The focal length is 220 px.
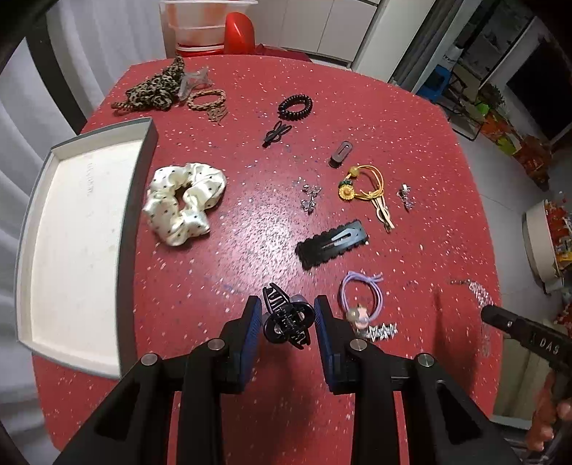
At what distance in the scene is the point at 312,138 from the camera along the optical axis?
28.6 centimetres

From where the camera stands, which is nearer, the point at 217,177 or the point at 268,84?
the point at 217,177

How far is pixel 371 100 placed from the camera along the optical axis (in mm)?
354

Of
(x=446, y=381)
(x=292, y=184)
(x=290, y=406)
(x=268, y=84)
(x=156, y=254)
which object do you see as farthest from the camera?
(x=268, y=84)

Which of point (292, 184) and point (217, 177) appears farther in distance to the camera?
point (292, 184)

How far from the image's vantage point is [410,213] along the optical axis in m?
0.271

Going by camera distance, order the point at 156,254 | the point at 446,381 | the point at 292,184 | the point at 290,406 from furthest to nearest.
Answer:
the point at 292,184 → the point at 156,254 → the point at 290,406 → the point at 446,381

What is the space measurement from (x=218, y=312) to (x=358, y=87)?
454 mm

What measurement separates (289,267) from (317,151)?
0.512 ft

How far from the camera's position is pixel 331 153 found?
0.922 ft

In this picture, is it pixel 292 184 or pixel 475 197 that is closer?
pixel 292 184

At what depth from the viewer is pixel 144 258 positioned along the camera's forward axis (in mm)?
198

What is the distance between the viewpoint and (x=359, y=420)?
3.8 cm

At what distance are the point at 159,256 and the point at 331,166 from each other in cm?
22.6

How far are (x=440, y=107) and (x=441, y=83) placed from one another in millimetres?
398

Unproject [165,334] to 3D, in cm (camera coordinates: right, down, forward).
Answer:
(-11.6, 9.6, 17.7)

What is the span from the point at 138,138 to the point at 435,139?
1.710ft

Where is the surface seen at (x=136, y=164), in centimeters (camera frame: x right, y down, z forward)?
(-16.1, -7.6, 19.6)

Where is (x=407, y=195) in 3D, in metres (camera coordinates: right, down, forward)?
(0.170, -0.054, 0.280)

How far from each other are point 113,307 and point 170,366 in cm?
18.1

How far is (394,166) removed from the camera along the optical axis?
0.296 m

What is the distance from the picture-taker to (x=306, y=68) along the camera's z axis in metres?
0.363

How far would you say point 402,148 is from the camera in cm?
31.6
